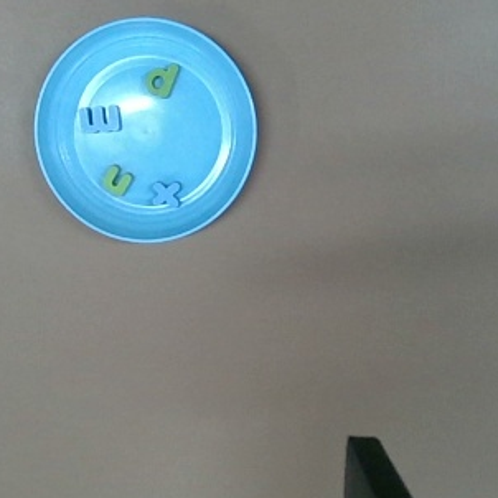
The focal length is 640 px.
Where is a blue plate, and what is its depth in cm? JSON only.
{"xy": [145, 124], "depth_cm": 59.1}
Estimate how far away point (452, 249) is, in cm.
60.7
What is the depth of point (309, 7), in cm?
57.3
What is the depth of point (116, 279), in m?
0.625
